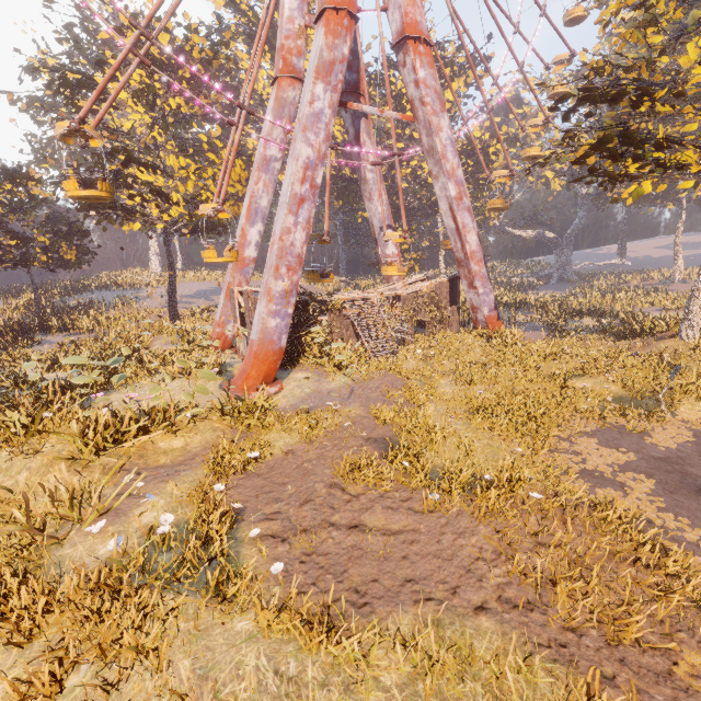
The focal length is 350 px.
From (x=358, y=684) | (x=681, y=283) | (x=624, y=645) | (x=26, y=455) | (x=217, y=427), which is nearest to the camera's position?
(x=358, y=684)

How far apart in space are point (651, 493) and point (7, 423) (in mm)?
16314

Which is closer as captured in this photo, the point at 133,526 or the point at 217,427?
the point at 133,526

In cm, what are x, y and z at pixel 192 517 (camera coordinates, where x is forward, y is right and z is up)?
(653, -295, -311)

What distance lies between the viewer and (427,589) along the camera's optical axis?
17.9 ft

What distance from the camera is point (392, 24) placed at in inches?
676

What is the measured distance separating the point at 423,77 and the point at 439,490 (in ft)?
63.1

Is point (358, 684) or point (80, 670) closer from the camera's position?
point (358, 684)

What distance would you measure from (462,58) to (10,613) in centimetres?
5586

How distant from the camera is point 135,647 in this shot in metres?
4.13

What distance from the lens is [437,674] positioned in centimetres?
397

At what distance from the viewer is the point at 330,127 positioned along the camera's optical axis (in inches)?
594

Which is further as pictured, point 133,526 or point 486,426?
point 486,426

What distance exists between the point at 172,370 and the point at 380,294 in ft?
38.2

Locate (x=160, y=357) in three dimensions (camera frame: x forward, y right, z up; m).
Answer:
(17.88, -9.69, -0.36)

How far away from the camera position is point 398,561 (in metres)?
6.00

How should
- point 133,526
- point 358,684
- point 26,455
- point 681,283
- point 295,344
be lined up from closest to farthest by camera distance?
point 358,684 → point 133,526 → point 26,455 → point 295,344 → point 681,283

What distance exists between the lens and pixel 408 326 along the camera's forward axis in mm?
21531

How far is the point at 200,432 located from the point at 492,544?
868 centimetres

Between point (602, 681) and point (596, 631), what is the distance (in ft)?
2.84

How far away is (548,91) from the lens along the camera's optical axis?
27969 mm

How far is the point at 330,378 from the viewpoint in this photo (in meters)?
15.4

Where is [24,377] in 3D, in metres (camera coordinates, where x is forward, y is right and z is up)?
(15.66, -14.56, -1.20)
